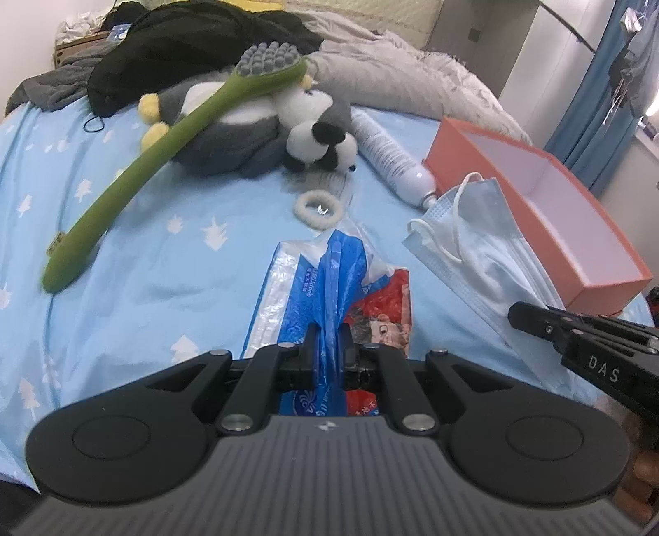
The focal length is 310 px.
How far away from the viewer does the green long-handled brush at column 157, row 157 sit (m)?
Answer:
Roughly 0.282 m
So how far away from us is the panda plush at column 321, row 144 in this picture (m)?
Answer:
Roughly 0.362 m
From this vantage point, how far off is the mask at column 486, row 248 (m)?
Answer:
Roughly 0.204 m
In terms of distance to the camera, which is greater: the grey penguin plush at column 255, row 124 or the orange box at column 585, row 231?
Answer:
The orange box
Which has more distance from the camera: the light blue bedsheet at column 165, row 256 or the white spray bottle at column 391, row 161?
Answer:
The white spray bottle
